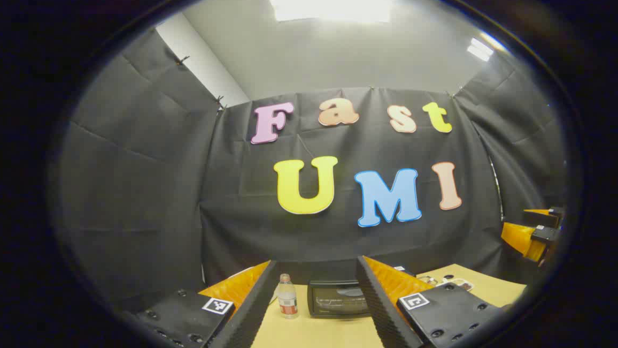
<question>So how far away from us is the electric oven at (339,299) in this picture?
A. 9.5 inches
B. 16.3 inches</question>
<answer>B</answer>
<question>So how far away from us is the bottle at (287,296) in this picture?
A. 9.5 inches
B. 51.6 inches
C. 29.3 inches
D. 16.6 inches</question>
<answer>D</answer>
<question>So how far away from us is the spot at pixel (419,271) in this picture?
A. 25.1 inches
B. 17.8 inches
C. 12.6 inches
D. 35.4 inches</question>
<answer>A</answer>
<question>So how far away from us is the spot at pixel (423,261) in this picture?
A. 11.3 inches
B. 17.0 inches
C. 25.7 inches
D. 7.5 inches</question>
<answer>C</answer>
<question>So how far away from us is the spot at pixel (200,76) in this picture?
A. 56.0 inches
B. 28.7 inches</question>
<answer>A</answer>
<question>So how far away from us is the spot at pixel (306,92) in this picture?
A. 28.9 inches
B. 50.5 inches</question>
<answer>B</answer>
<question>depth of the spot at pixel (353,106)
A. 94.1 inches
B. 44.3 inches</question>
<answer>B</answer>
